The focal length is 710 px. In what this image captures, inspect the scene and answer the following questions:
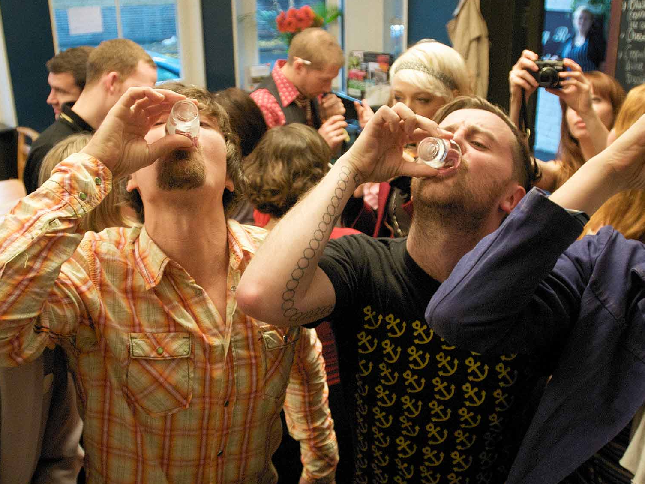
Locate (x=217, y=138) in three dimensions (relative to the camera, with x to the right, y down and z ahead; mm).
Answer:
(-229, -225, 1523)

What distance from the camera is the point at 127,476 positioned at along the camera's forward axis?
1351mm

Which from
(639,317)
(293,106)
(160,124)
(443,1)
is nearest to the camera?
(639,317)

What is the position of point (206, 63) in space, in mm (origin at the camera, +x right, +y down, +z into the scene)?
(-1067, -1634, 6420)

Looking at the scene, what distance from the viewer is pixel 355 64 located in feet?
20.9

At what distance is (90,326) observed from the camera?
1324mm

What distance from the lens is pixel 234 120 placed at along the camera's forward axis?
8.75 ft

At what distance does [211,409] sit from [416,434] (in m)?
0.40

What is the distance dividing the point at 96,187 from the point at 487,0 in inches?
183

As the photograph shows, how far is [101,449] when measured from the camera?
4.47 feet

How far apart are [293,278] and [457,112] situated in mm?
554

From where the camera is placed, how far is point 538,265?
112 cm

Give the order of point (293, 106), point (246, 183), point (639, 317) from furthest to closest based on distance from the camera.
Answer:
point (293, 106), point (246, 183), point (639, 317)

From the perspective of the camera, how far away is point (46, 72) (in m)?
5.59

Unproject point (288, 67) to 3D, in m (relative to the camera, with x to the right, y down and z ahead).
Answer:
(-0.17, -0.84, 3.41)

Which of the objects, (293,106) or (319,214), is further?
(293,106)

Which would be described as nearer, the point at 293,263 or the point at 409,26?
the point at 293,263

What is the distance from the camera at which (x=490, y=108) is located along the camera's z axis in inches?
60.3

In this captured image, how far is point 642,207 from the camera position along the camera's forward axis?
69.6 inches

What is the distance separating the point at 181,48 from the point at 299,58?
136 inches

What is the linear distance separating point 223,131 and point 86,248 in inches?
16.1

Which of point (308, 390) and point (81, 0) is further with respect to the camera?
point (81, 0)

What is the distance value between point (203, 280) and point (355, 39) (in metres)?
5.74
